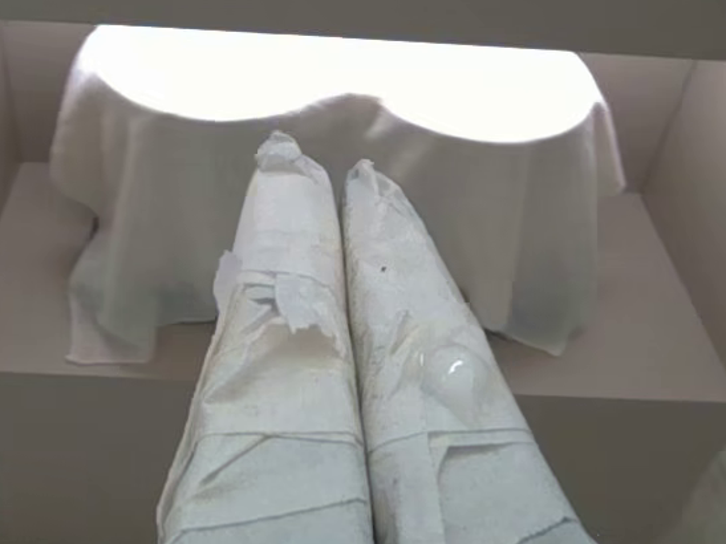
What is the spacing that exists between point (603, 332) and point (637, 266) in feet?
0.442

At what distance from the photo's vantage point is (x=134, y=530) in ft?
3.459

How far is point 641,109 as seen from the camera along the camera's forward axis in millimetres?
1128

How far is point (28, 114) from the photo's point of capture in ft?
3.374

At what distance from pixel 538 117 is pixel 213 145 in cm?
30.7

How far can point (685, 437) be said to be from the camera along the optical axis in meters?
1.004

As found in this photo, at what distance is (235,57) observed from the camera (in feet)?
2.748

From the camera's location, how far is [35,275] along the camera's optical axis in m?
0.933

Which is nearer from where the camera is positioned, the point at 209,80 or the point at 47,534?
the point at 209,80

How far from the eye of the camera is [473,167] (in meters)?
0.812

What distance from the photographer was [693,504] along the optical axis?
1.343 metres

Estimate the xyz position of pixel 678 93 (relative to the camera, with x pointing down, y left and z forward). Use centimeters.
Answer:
(-22.0, -38.3, 110.3)

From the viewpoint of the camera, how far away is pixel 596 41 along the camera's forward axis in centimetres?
63.4

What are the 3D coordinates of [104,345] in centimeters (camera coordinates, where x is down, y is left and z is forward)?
(7.6, 27.1, 87.3)

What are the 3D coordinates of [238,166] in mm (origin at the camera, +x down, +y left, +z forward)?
(-99, 119, 798)

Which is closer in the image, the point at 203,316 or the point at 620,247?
the point at 203,316

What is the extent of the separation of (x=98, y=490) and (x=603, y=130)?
688mm

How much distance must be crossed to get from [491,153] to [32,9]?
0.422m

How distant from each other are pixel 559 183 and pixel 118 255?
0.434 metres

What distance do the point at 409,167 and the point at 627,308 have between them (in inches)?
14.52
